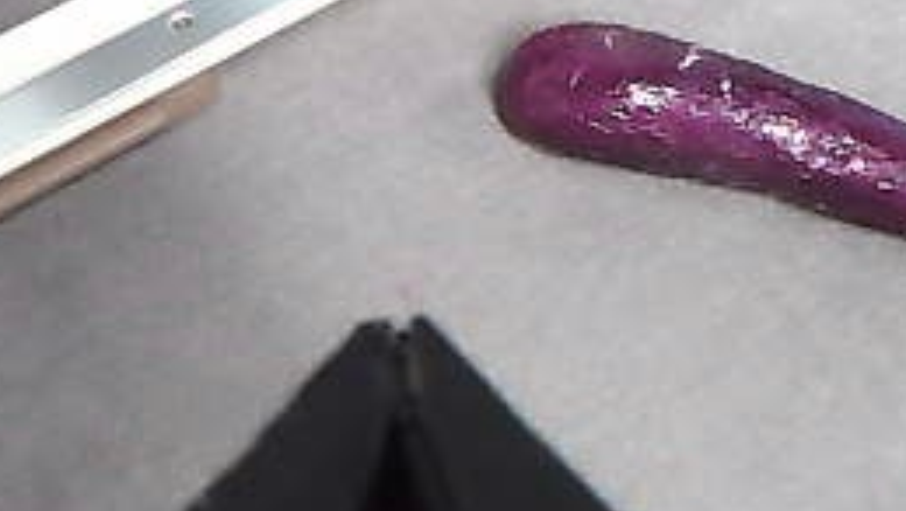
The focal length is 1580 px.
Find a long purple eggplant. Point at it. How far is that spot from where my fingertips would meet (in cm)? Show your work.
Where the fingertips would meet: pixel (406, 432), depth ~ 12.3 cm
Long purple eggplant: pixel (596, 92), depth ~ 46.6 cm
Forward = object depth - fingertip depth = 46.6 - 12.3 = 34.3 cm
Right of the fingertips ~ 5.9 cm
Down from the fingertips ~ -1.7 cm
Distance = sqrt(forward**2 + right**2 + down**2) = sqrt(34.3**2 + 5.9**2 + (-1.7)**2) = 34.8 cm
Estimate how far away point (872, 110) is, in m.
0.471
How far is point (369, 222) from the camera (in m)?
0.479
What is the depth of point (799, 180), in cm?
46.3
